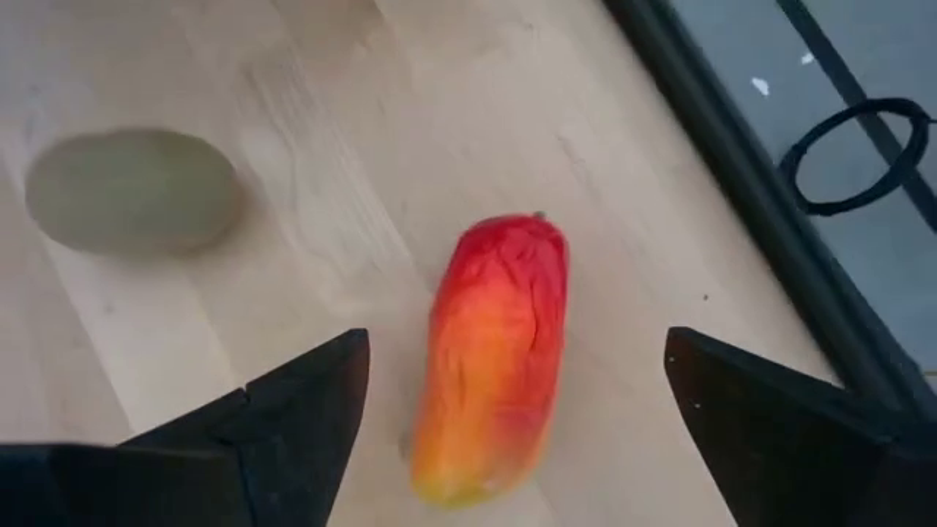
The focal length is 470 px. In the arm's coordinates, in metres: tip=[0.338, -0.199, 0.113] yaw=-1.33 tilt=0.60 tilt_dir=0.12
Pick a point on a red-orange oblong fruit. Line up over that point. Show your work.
Red-orange oblong fruit: pixel (495, 352)
Going straight down, the gripper lands at: (486, 357)
Offset right in the picture ≈ 0.003 m
Offset up in the picture ≈ 0.001 m
Picture right, in the arm's axes = (cos(yaw), sin(yaw)) = (cos(-1.33), sin(-1.33)) = (0.238, -0.971)
Picture up, in the arm's axes = (-sin(yaw), cos(yaw)) = (0.971, 0.238)
Move = offset right × picture right + offset up × picture up = 0.003 × (0.238, -0.971) + 0.001 × (0.971, 0.238) = (0.002, -0.003) m
Target = tip + move = (0.338, -0.199) + (0.002, -0.003) = (0.340, -0.202) m
Distance to move = √(0.002² + (-0.003)²) = 0.004 m
Already lined up (within 0.02 m)? 0.004 < 0.02, so yes
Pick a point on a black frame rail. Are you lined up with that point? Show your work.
Black frame rail: pixel (762, 191)
Going straight down, the gripper lands at: (486, 357)
Offset right in the picture ≈ 0.144 m
Offset up in the picture ≈ 0.083 m
Picture right, in the arm's axes = (cos(yaw), sin(yaw)) = (cos(-1.33), sin(-1.33)) = (0.238, -0.971)
Picture up, in the arm's axes = (-sin(yaw), cos(yaw)) = (0.971, 0.238)
Move = offset right × picture right + offset up × picture up = 0.144 × (0.238, -0.971) + 0.083 × (0.971, 0.238) = (0.115, -0.120) m
Target = tip + move = (0.338, -0.199) + (0.115, -0.120) = (0.453, -0.319) m
Distance to move = √(0.115² + (-0.120)²) = 0.166 m
Lined up (within 0.02 m)? 0.166 ≥ 0.02, so no
